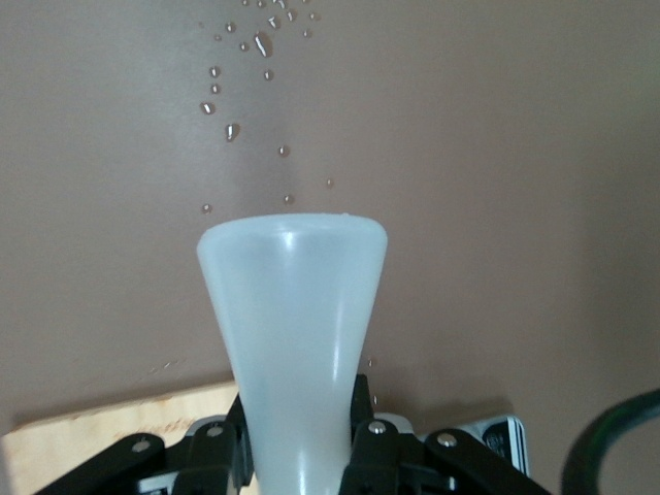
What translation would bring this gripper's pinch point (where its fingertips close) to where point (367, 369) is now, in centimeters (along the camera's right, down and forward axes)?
(4.7, 6.3, 24.2)

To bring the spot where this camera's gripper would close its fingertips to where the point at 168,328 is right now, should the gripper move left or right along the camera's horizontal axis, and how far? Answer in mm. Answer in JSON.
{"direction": "left", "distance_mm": 141}

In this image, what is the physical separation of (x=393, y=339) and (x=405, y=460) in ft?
1.004

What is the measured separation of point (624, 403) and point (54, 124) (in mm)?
647

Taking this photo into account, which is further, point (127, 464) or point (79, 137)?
point (79, 137)

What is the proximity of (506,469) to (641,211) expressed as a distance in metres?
0.487

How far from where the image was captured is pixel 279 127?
37.5 centimetres

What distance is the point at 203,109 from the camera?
362 millimetres

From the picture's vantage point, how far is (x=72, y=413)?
354mm

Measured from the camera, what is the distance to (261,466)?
12.5cm

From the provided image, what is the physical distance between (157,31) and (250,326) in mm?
338

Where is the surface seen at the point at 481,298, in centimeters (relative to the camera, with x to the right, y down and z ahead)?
(15.8, 5.3, 42.4)

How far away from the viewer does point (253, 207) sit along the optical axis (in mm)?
376

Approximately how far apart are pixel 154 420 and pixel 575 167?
1.637ft

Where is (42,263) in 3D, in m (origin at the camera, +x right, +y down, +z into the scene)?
(-0.253, 0.012, 0.345)

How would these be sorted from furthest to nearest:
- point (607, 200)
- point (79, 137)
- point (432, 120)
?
1. point (607, 200)
2. point (432, 120)
3. point (79, 137)

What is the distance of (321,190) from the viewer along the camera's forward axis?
0.385 m

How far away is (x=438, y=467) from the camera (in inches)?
4.06

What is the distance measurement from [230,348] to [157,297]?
264 millimetres

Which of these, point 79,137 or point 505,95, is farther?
point 505,95

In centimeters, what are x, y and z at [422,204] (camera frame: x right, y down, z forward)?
(9.1, -4.5, 40.5)

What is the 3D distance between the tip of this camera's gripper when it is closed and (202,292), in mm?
237

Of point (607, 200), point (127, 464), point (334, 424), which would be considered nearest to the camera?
point (127, 464)

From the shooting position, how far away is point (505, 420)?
0.414 m

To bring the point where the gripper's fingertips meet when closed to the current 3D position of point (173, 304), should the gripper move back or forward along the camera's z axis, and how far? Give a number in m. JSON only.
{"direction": "forward", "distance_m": 0.204}

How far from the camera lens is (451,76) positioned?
0.404 meters

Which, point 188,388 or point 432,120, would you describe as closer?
point 188,388
